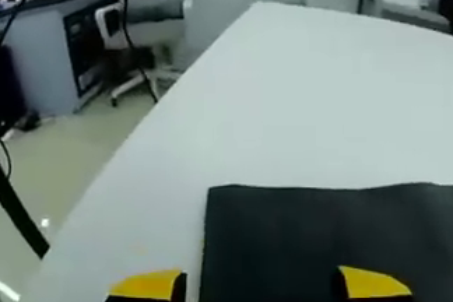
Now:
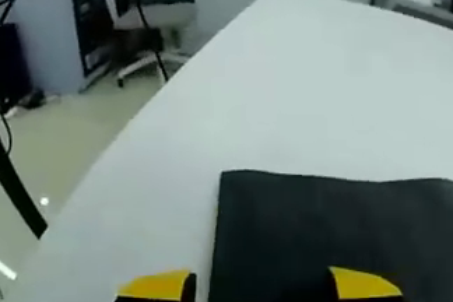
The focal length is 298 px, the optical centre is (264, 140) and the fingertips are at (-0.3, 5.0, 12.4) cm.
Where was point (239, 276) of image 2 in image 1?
[227, 284]
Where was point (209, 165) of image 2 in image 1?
[197, 181]
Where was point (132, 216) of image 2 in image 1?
[127, 232]
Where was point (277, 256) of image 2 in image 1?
[266, 264]
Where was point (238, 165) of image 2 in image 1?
[225, 180]
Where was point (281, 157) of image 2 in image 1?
[267, 170]
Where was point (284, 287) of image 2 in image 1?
[273, 292]
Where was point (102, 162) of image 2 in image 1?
[99, 182]
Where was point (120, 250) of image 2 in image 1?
[117, 265]
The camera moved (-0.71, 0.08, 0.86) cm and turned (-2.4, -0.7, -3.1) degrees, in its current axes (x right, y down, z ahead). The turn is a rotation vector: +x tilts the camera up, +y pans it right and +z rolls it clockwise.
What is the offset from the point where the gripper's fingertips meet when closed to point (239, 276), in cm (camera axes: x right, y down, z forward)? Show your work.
In image 1: (227, 284)
Lens distortion: too large to triangulate
Depth ≈ 13.2 cm
Right of the camera ≈ -1.2 cm
Down from the camera ≈ 6.5 cm
From the fingertips = (right, down, depth) - fingertips = (-1.2, 6.5, 13.2) - (-0.3, 5.0, 12.4) = (-0.9, 1.5, 0.8) cm
Between the fingers? maybe
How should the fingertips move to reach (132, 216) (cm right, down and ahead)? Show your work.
In image 1: (127, 232)
Lens distortion: too large to triangulate
Depth ≈ 15.6 cm
Right of the camera ≈ -7.6 cm
Down from the camera ≈ 4.3 cm
From the fingertips = (right, down, depth) - fingertips = (-7.6, 4.3, 15.6) - (-0.3, 5.0, 12.4) = (-7.3, -0.7, 3.2) cm
Between the fingers? no
